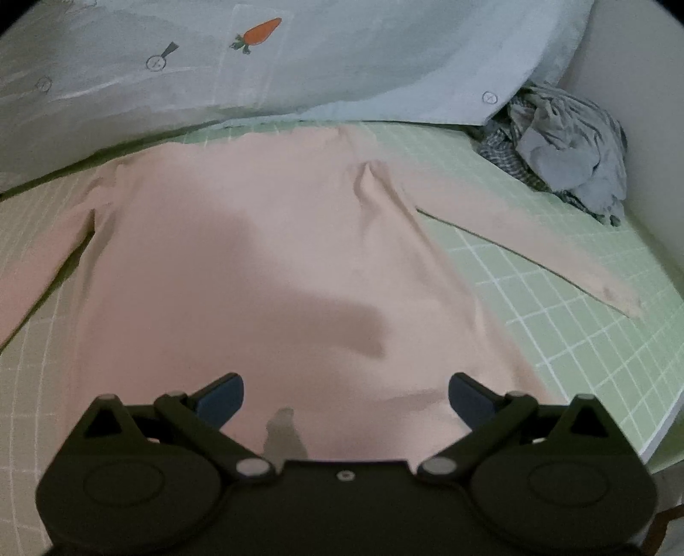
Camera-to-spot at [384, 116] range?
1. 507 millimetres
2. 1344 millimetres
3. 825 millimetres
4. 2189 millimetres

1

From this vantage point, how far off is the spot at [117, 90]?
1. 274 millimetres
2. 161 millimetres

1

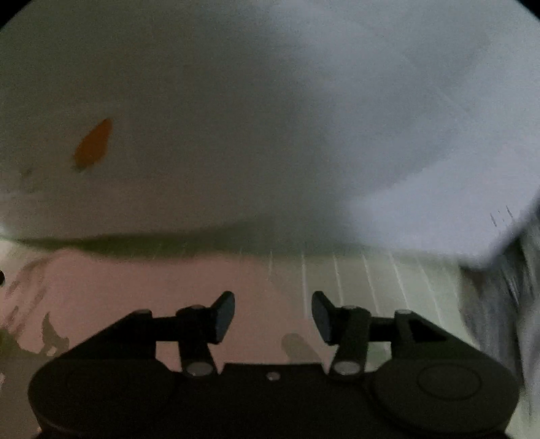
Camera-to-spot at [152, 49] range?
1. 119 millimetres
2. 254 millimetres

1

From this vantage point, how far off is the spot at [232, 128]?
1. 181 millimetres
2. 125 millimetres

1

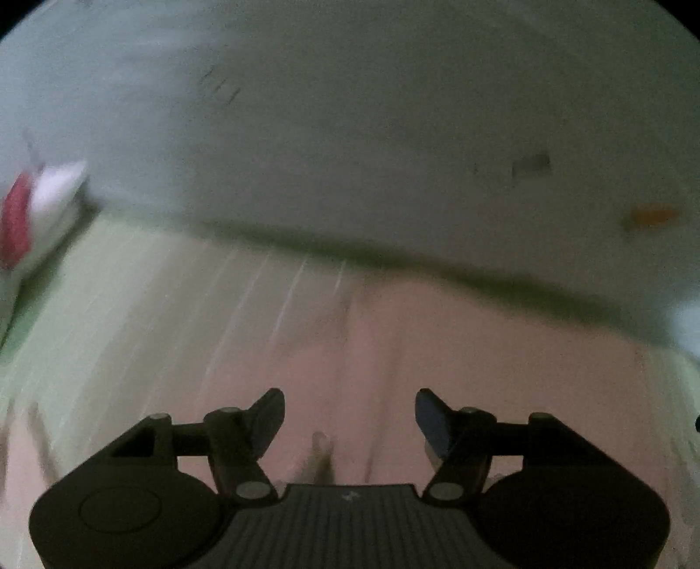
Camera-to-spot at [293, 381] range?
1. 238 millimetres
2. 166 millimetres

1

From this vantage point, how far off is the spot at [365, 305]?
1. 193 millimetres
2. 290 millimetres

2

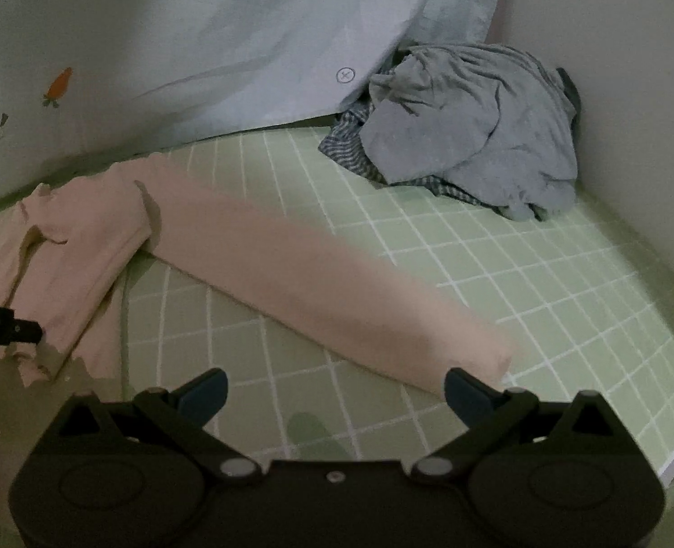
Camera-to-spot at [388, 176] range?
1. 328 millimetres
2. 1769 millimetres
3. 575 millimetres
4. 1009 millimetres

1

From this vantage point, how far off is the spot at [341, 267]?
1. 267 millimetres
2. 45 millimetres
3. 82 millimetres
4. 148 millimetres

1

